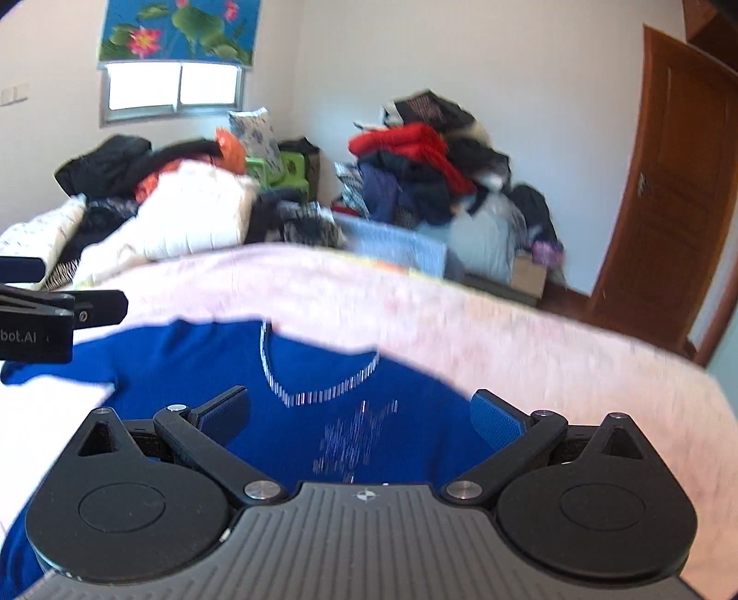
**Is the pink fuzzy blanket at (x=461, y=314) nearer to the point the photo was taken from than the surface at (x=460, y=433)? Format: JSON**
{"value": false}

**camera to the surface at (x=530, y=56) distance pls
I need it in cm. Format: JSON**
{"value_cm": 146.7}

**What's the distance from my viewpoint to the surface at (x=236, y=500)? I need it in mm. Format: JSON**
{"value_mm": 54}

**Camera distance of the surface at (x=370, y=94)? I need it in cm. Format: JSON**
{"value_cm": 207.5}

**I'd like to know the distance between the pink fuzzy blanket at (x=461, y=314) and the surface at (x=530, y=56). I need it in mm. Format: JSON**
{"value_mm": 1923}

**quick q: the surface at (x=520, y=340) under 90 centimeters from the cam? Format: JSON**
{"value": true}

